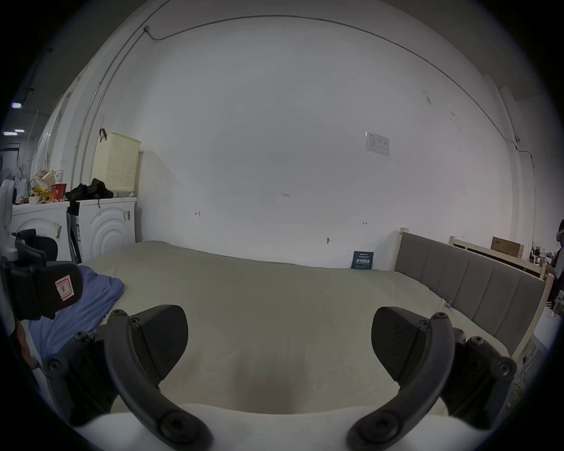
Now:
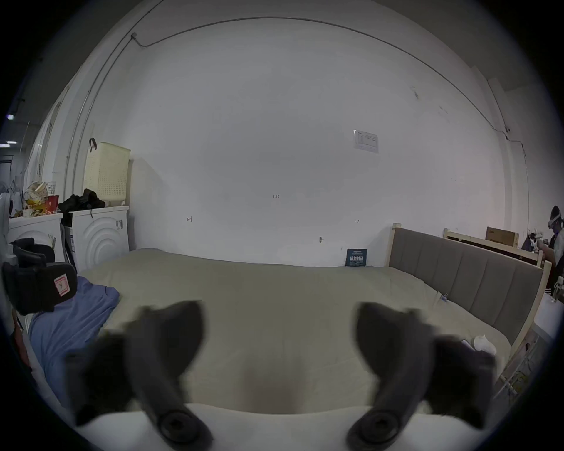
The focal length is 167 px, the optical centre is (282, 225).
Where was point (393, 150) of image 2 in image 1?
[403, 155]
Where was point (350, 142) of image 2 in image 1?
[361, 144]
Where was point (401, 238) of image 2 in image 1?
[409, 243]
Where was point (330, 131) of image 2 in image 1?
[342, 132]
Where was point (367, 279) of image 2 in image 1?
[372, 282]
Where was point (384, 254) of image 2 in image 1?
[390, 259]
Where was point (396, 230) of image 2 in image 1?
[403, 235]
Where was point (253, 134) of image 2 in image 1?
[265, 132]
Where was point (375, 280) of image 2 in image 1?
[380, 284]
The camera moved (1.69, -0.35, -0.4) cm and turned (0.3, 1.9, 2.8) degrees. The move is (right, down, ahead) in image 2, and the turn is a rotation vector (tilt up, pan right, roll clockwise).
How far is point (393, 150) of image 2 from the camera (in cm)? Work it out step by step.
In image 1: (403, 155)
Lens distortion: too large to triangulate
Estimated depth: about 110.2 cm
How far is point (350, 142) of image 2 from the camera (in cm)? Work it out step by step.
In image 1: (361, 144)
Lens distortion: too large to triangulate
Estimated depth: about 109.3 cm
